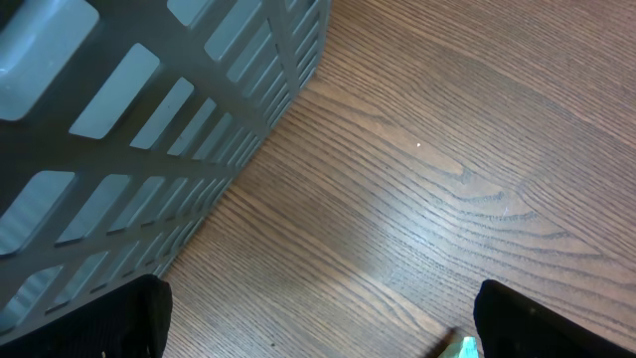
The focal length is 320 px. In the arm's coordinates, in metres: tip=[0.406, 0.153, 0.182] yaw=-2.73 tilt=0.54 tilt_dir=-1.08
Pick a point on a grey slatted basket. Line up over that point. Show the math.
Grey slatted basket: at (151, 86)
Where the gripper would land: (328, 236)
Offset right in the picture ≈ -0.052 m
Offset up in the picture ≈ 0.063 m
Picture right, in the arm's axes = (cos(yaw), sin(yaw)) = (cos(-2.73), sin(-2.73)) = (-0.916, -0.400)
Picture up, in the arm's axes = (-sin(yaw), cos(yaw)) = (0.400, -0.916)
Move = offset right × picture right + offset up × picture up = -0.052 × (-0.916, -0.400) + 0.063 × (0.400, -0.916) = (0.073, -0.037) m
New position = tip + move = (0.406, 0.153) + (0.073, -0.037) = (0.479, 0.116) m
Length of the move = √(0.073² + (-0.037)²) = 0.082 m
Lined up before the move (within 0.02 m)? 0.082 ≥ 0.02, so no
